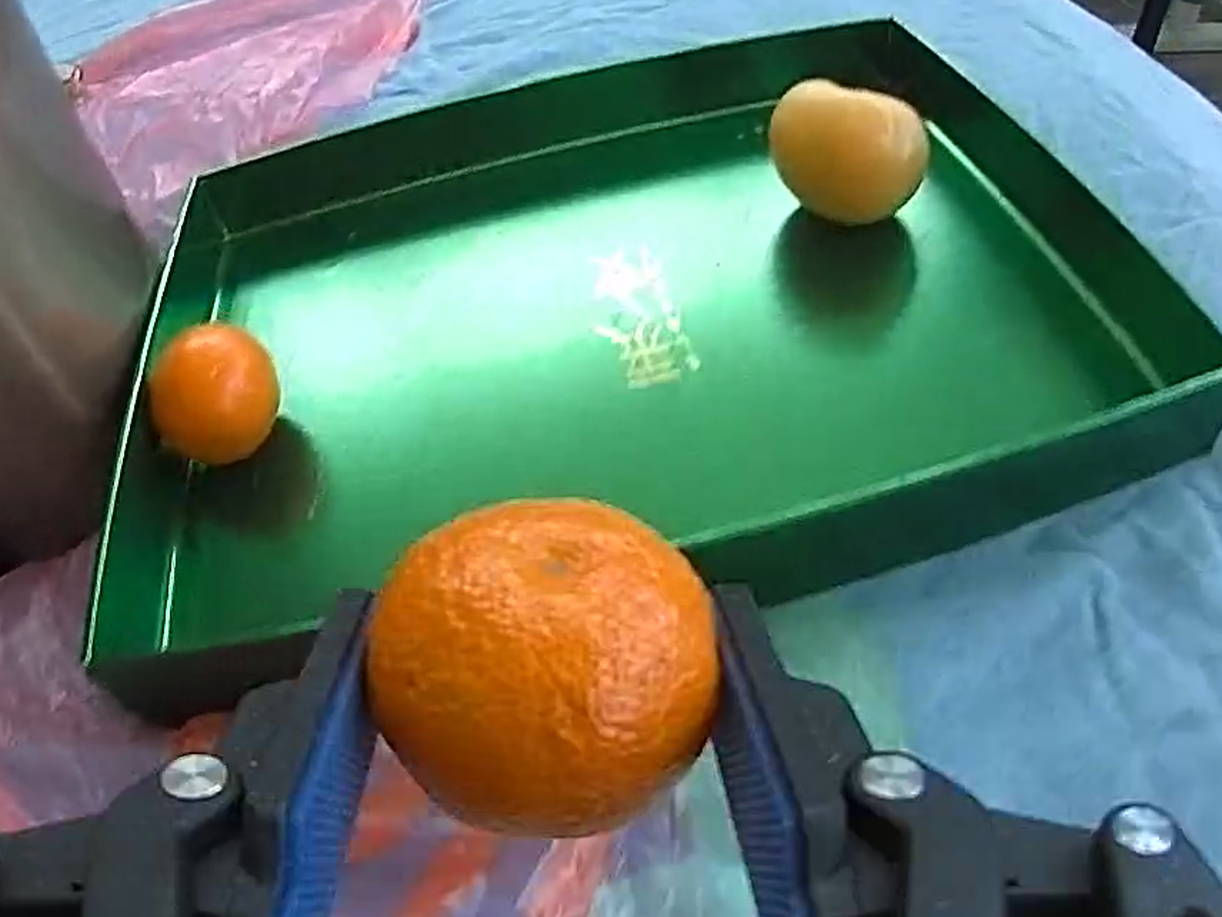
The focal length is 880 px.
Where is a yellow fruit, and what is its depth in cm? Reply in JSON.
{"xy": [847, 147], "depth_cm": 25.6}
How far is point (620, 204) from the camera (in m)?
0.314
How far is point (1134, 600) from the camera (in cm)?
16.8
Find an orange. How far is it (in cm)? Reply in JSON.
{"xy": [537, 637], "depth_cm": 9.4}
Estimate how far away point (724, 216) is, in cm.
30.0
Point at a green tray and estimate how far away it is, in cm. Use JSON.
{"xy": [568, 283], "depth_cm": 28.9}
